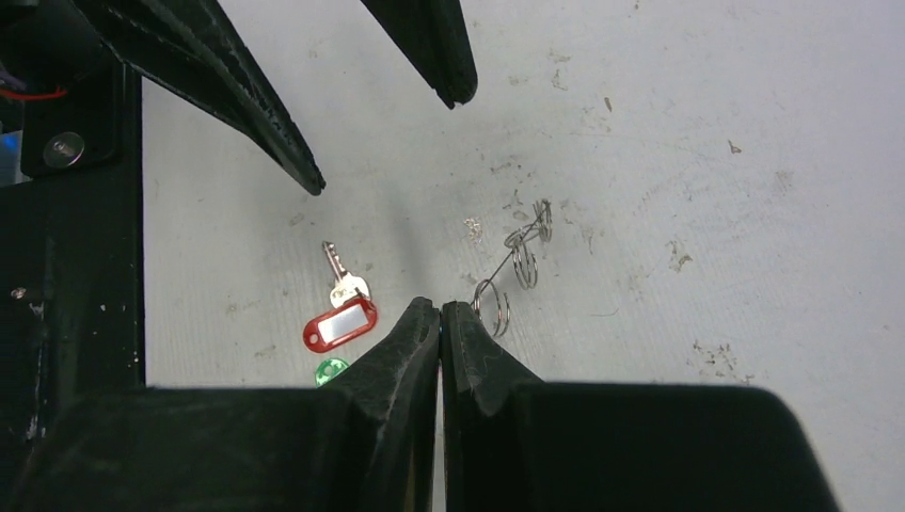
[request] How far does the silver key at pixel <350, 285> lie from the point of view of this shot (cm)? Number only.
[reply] 30.3
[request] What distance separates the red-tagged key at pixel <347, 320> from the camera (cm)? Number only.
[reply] 29.5
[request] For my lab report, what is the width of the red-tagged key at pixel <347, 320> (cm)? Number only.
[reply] 2.2
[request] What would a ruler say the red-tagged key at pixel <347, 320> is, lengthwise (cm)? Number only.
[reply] 4.9
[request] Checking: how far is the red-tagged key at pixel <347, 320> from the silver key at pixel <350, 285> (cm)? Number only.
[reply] 2.3
